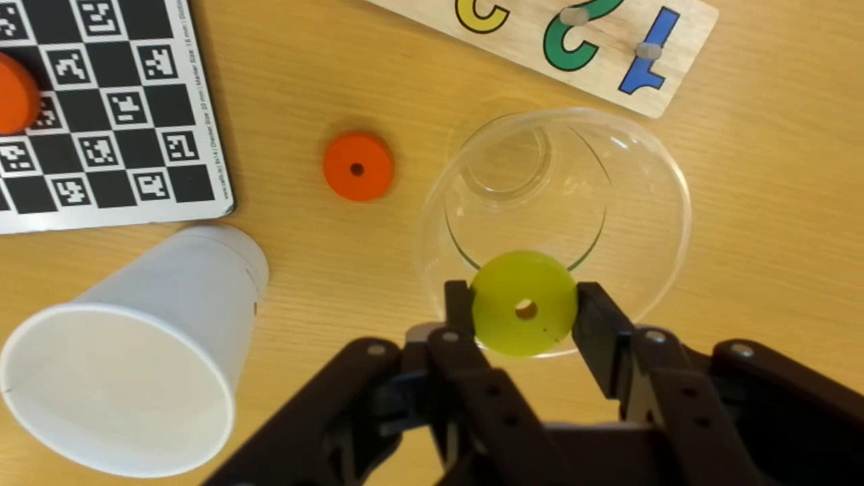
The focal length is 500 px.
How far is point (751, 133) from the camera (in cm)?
26.4
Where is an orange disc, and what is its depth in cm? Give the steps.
Location: (358, 159)
Opposite edges: (323, 167), (393, 167)
Span in the image = 393 - 323 = 70 px
Real span ≈ 3.6 cm
Distance = focal length * real span / span in the image = 500 * 3.6 / 70 = 25.7 cm
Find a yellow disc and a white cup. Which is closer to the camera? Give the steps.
Yellow disc: pixel (523, 285), depth ≈ 15.8 cm
White cup: pixel (166, 304), depth ≈ 19.6 cm
Depths: 15.8 < 19.6
Closer: yellow disc
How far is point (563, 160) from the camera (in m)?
0.269
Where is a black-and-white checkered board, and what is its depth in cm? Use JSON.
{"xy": [115, 163], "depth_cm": 25.0}
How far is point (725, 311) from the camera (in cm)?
31.7
